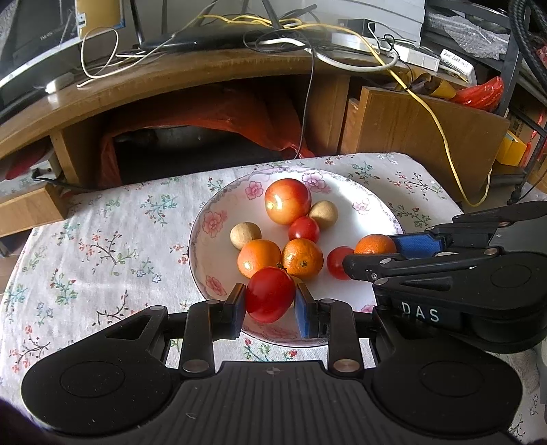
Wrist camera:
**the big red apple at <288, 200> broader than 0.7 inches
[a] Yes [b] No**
[a]

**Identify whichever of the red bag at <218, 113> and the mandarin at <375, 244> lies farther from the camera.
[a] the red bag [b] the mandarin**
[a]

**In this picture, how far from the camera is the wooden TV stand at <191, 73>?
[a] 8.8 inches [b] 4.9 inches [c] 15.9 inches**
[a]

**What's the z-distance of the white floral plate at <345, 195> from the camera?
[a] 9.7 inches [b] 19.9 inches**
[a]

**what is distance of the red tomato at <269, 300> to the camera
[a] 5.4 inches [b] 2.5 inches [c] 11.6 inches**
[a]

